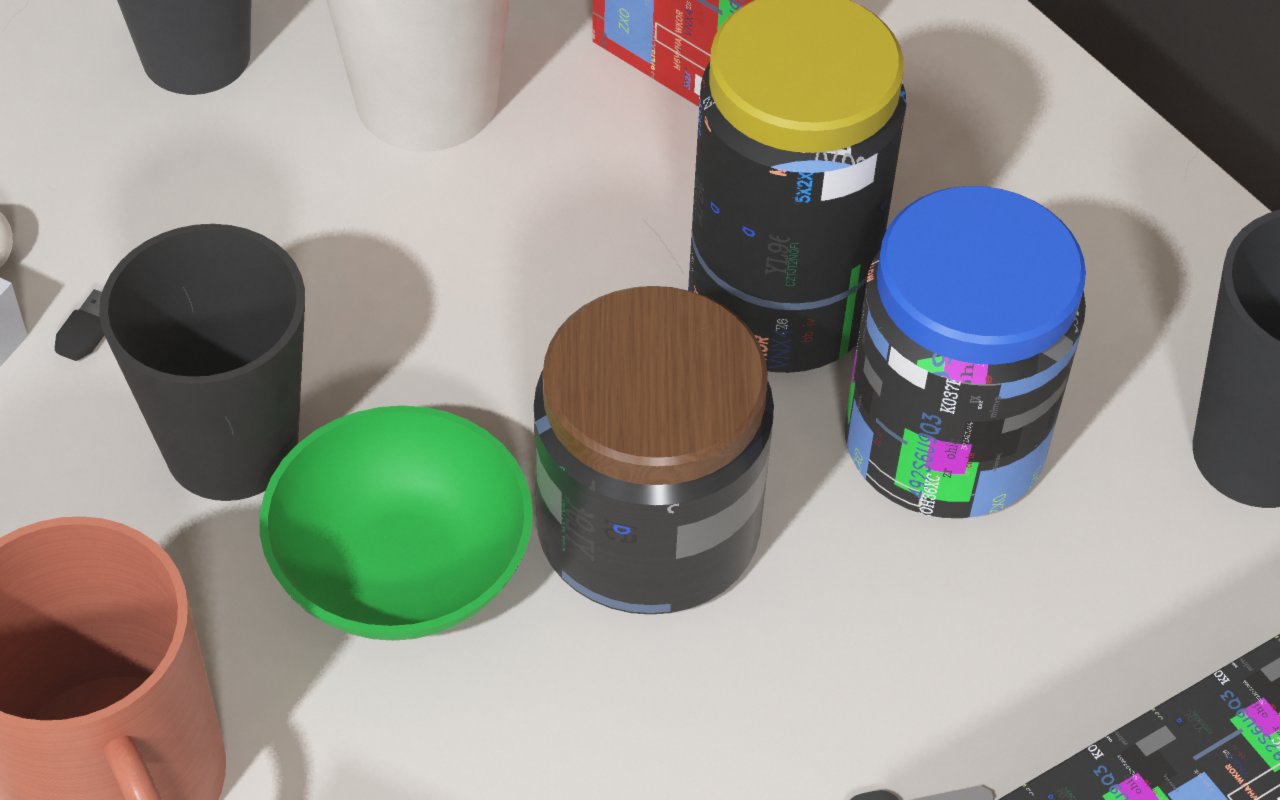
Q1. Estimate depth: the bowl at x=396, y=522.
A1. 34.4 inches

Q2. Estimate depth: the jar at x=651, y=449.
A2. 30.8 inches

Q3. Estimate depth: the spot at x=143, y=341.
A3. 33.8 inches

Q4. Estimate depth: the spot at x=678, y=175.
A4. 38.7 inches

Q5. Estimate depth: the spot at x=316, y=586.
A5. 33.5 inches

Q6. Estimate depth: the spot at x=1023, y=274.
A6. 32.0 inches

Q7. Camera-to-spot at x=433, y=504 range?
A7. 34.6 inches

